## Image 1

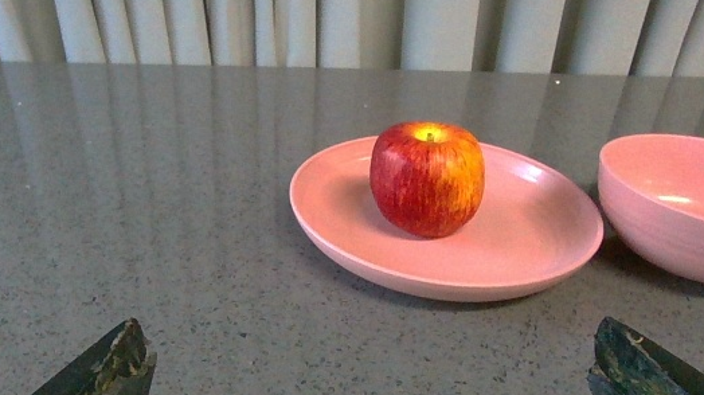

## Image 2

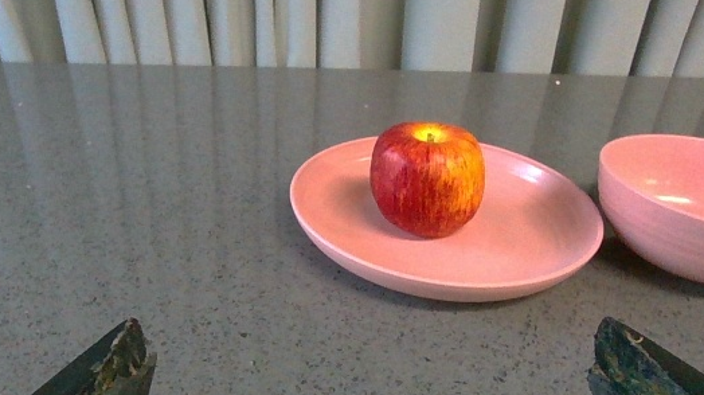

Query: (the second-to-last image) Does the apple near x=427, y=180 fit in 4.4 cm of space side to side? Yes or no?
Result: no
